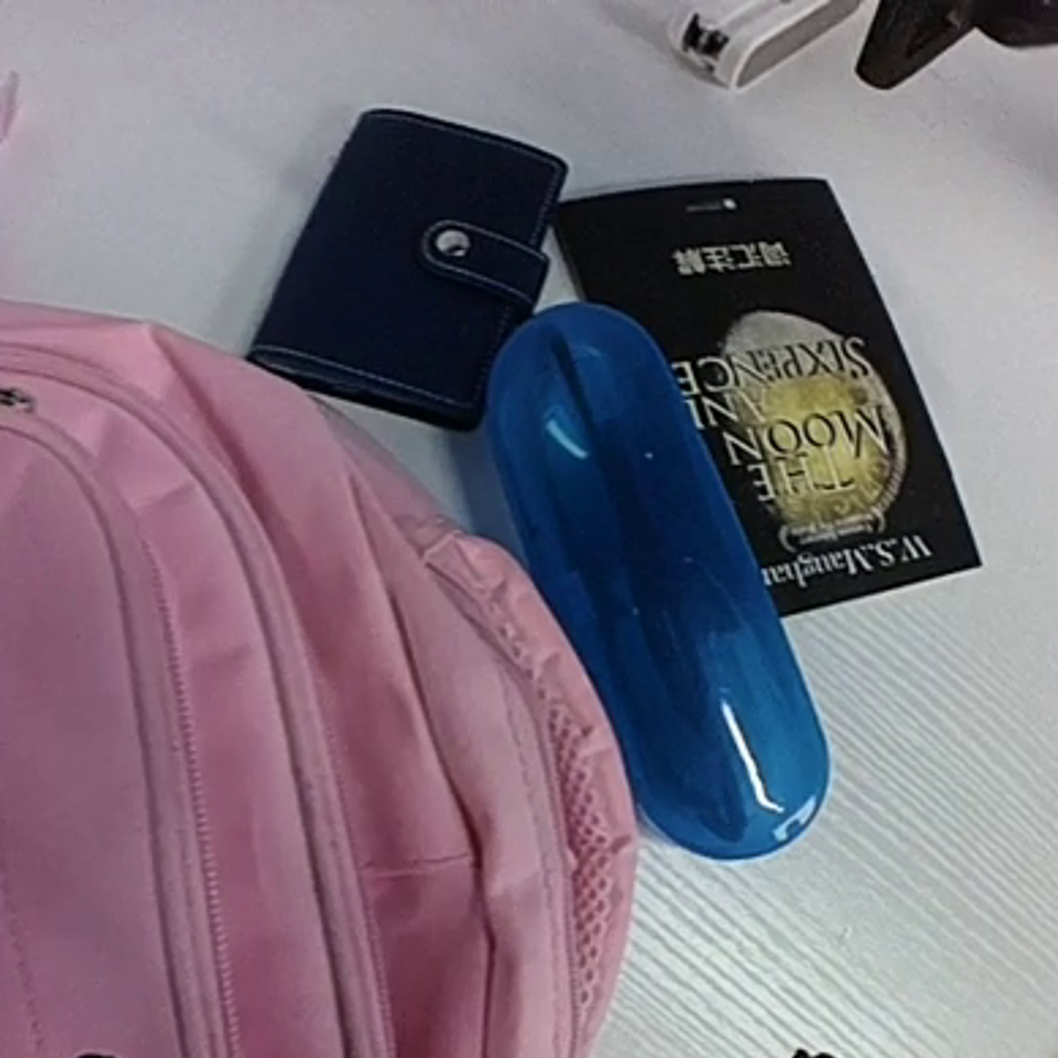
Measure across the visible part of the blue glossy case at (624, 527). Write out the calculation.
Physical size ≈ 16.2 cm
Endpoints: (531, 319), (771, 852)
Size in pixels = √((771 − 531)² + (852 − 319)²) = 585 px
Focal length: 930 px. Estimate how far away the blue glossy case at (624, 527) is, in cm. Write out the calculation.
Depth = focal length × physical size ÷ size in pixels = 930 × 16.2 ÷ 585 = 25.8 cm
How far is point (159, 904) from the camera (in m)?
0.169
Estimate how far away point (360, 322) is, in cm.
26.8
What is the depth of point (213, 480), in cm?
19.8
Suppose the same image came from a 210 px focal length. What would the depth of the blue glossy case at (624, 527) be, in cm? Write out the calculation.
Depth = focal length × physical size ÷ size in pixels = 210 × 16.2 ÷ 585 = 5.8 cm
